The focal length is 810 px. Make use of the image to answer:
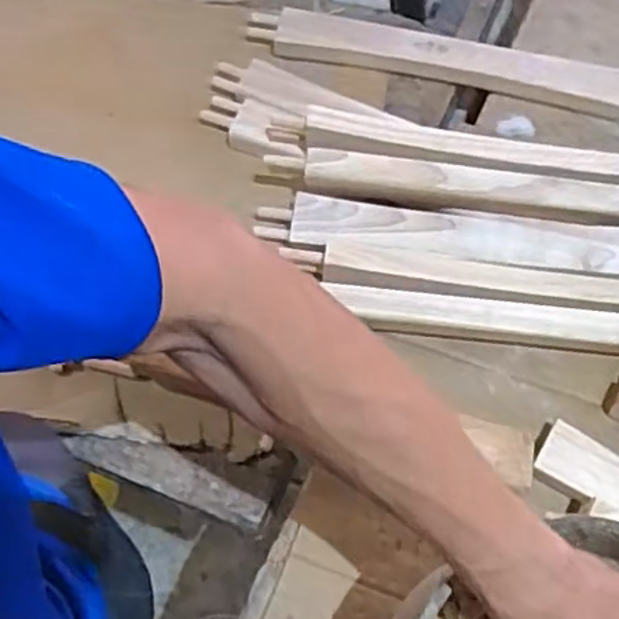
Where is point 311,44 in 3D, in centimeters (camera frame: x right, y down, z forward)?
(0.4, -27.6, 84.8)

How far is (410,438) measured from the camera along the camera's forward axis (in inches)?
15.74

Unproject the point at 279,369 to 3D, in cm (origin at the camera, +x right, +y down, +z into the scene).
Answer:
(-1.3, 2.7, 37.3)

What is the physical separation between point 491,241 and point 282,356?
15.74 inches

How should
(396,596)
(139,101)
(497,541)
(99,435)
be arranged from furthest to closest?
(139,101) > (99,435) > (396,596) > (497,541)

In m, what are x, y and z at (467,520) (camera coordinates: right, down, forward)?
(0.082, 0.108, 0.412)

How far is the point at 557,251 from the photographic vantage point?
0.710m

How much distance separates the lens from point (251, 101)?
0.815 meters

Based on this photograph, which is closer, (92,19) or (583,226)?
(583,226)

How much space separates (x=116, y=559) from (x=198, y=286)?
1.311 ft

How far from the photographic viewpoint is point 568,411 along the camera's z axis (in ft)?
2.322

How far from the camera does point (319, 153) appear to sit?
0.738 meters

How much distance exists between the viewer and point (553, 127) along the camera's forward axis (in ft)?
2.754

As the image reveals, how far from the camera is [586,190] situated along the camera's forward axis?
718 millimetres

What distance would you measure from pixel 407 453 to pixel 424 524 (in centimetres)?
4.2

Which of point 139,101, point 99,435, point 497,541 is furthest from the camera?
point 139,101

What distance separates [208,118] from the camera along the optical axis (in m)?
0.818

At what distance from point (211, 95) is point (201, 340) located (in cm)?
50.9

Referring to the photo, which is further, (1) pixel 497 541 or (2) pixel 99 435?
(2) pixel 99 435

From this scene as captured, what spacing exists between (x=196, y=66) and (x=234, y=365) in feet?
1.783

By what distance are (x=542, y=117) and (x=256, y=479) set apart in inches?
18.65

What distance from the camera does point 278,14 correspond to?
85.8 centimetres

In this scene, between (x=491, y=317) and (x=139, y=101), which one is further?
(x=139, y=101)
